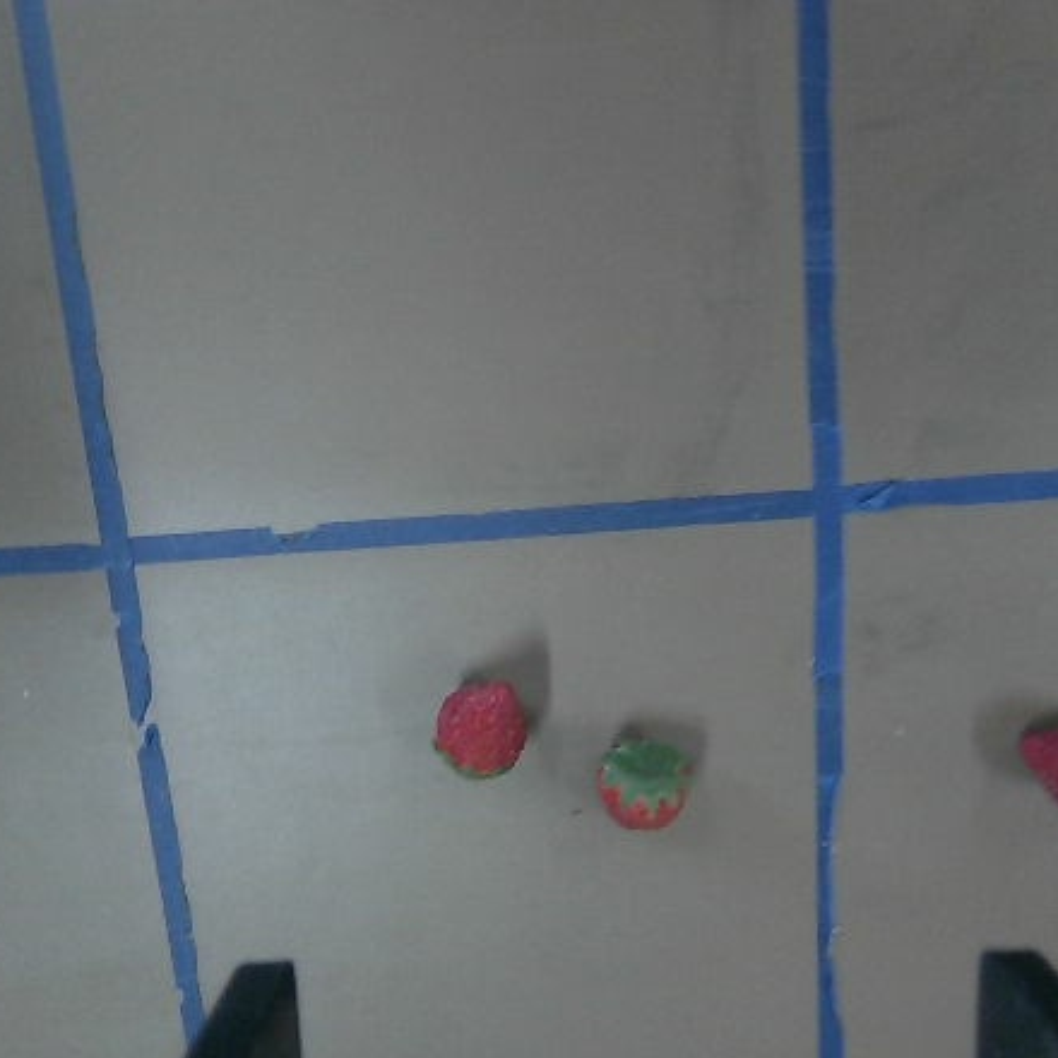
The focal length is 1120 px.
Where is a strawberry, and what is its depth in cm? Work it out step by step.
Pixel: (482, 722)
Opposite edges: (479, 684), (479, 777)
Size in the image = 777 - 684 = 93 px
True size ≈ 3.1 cm
Depth = focal length × true size / size in the image = 1120 × 3.1 / 93 = 37.3 cm
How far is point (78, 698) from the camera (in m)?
0.395
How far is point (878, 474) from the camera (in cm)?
37.7
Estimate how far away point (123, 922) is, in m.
0.417
